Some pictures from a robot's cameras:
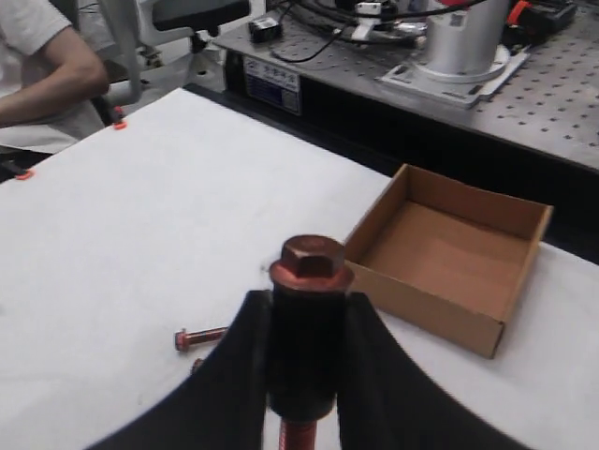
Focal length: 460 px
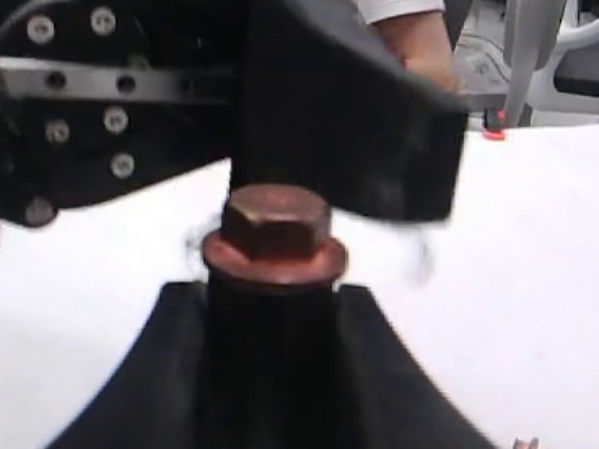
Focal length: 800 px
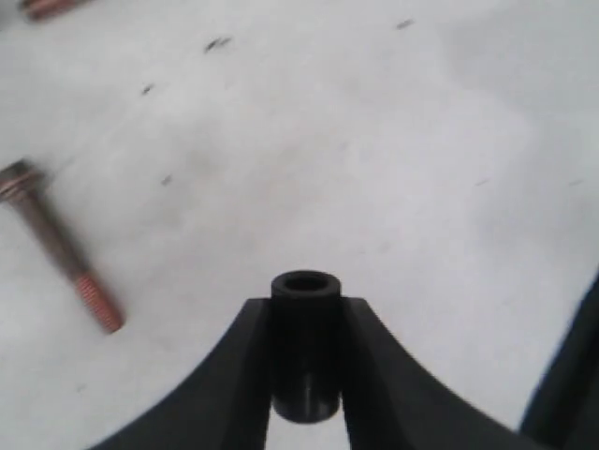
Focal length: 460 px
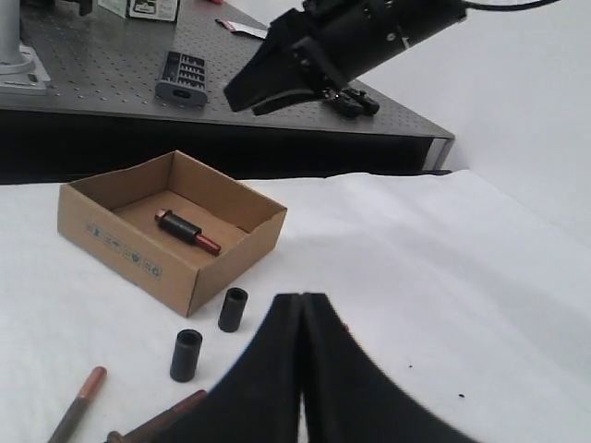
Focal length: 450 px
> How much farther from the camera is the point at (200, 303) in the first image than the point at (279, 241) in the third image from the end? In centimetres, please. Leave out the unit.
31.5
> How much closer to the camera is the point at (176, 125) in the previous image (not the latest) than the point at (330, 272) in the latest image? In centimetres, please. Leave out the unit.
27.1
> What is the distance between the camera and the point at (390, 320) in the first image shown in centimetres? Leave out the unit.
39.3
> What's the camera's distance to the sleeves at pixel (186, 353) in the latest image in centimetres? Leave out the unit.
30.5
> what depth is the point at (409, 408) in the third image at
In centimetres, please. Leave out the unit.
7.0
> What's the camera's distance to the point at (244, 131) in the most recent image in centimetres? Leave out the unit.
63.4
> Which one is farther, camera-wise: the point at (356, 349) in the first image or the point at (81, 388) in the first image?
point at (81, 388) in the first image
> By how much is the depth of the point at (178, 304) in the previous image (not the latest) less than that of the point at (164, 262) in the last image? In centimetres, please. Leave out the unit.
14.3
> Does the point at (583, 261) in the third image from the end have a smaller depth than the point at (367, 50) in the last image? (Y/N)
N
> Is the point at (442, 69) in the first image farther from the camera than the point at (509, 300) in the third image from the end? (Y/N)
Y
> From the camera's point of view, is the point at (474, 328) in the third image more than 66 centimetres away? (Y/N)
N
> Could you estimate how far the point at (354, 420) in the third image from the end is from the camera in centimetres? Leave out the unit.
9.3
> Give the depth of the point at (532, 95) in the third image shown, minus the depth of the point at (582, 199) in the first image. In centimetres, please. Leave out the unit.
-12.7
